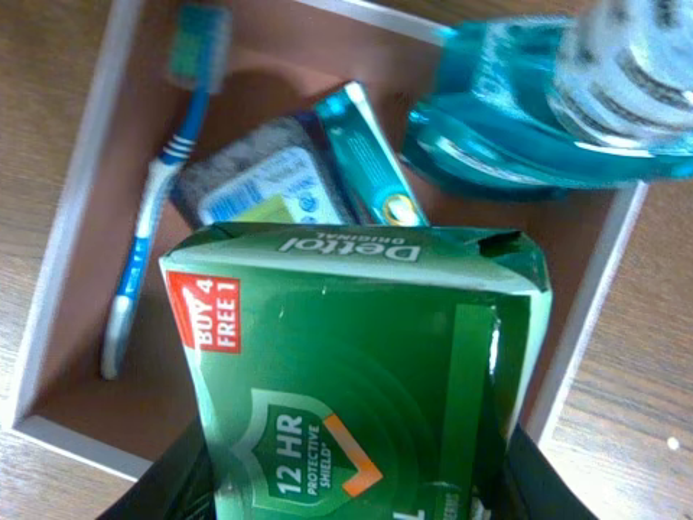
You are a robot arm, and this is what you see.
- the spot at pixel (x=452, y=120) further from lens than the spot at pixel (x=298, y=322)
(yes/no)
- Yes.
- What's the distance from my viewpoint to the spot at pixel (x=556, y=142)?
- Roughly 0.120 m.
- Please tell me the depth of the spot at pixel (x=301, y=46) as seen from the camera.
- Roughly 0.216 m.
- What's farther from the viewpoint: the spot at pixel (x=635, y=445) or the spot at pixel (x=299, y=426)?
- The spot at pixel (x=635, y=445).
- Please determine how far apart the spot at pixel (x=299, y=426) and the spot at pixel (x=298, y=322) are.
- Roughly 0.016 m.
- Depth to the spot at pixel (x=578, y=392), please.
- Roughly 0.259 m.
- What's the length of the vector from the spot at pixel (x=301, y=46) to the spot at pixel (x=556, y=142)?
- Roughly 0.139 m.
